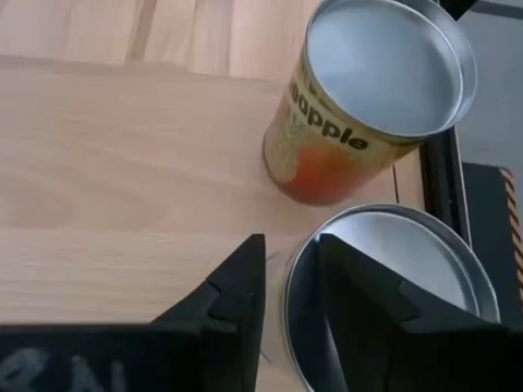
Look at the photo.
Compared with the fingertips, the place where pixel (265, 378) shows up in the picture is lower.
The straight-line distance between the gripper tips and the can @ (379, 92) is 0.070 meters.
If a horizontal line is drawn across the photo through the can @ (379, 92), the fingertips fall below it.
